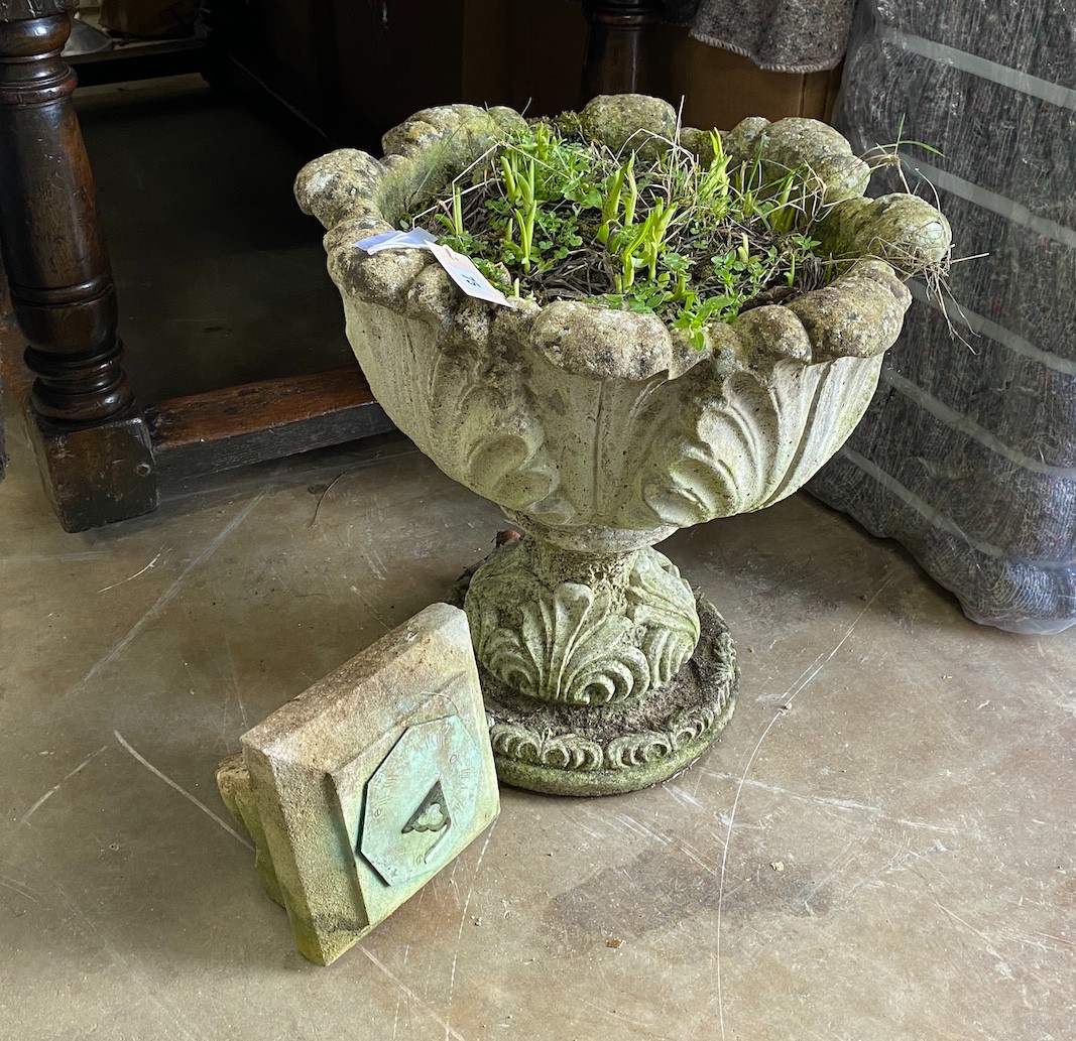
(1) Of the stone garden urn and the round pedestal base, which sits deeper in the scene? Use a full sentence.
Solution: Given the stone garden urn and the round pedestal base, the farther one from the lens is the round pedestal base.
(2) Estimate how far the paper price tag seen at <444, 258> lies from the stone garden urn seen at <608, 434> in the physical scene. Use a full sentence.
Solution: The distance of the stone garden urn seen at <608, 434> from the paper price tag seen at <444, 258> is about 0.18 m.
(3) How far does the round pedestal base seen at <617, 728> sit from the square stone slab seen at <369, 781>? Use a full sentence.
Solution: The vector from the square stone slab seen at <369, 781> to the round pedestal base seen at <617, 728> has a length of 0.31 m.
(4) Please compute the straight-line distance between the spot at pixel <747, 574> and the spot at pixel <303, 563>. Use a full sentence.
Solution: The segment joining the spot at pixel <747, 574> and the spot at pixel <303, 563> has a length of 0.46 m.
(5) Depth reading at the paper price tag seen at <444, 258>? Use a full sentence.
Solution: The camera sees the paper price tag seen at <444, 258> at a depth of 1.28 m.
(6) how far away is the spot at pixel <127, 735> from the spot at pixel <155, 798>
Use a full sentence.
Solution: The direct distance between the spot at pixel <155, 798> and the spot at pixel <127, 735> works out to 0.09 m.
